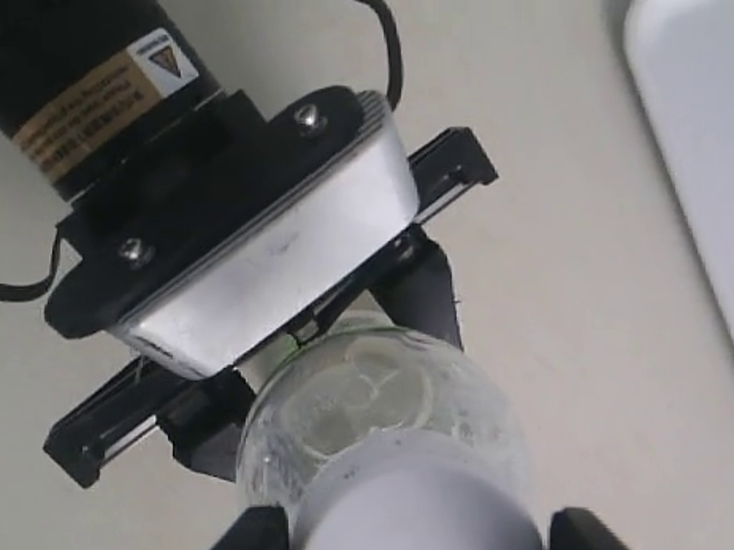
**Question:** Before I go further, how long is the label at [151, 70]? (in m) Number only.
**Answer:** 0.049

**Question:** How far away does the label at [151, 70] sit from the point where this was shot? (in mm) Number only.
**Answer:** 202

